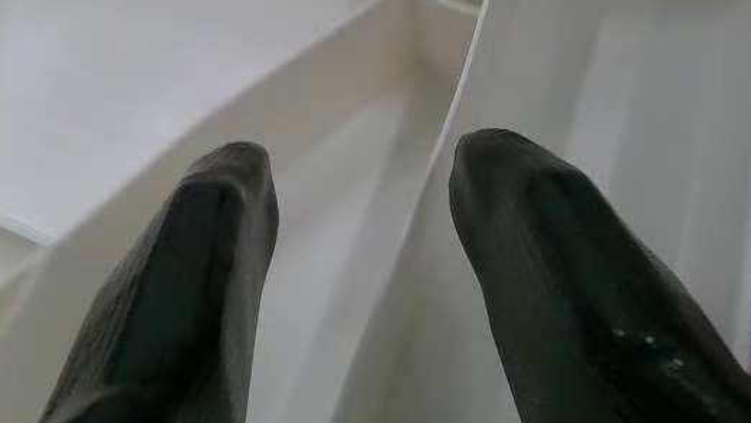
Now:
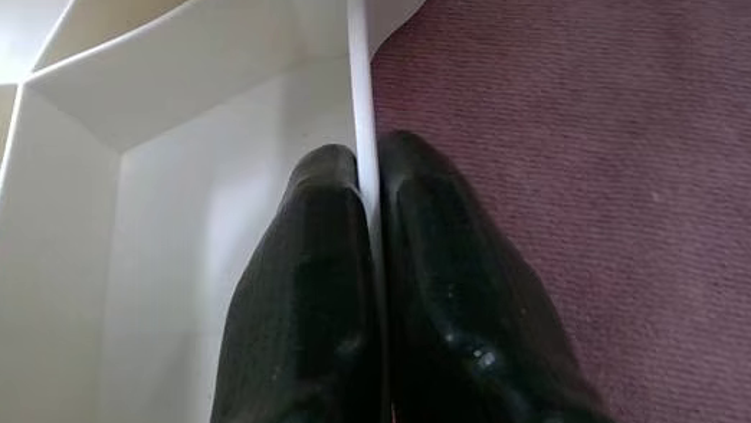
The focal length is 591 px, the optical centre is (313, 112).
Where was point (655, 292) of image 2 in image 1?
out of view
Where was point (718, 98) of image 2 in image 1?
out of view
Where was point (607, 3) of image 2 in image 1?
out of view
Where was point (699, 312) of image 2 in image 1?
out of view
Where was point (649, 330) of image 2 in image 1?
out of view
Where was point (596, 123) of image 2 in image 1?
out of view
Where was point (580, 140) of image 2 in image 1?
out of view
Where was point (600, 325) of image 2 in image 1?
out of view
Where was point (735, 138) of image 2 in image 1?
out of view
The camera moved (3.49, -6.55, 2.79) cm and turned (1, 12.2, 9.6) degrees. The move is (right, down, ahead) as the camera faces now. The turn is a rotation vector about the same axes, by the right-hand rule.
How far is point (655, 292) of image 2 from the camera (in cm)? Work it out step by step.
Match in image 1: out of view, so can't triangulate
Depth by eye ≈ 11.9 cm
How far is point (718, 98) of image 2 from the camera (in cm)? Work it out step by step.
Match in image 1: out of view, so can't triangulate
Depth by eye ≈ 13.2 cm
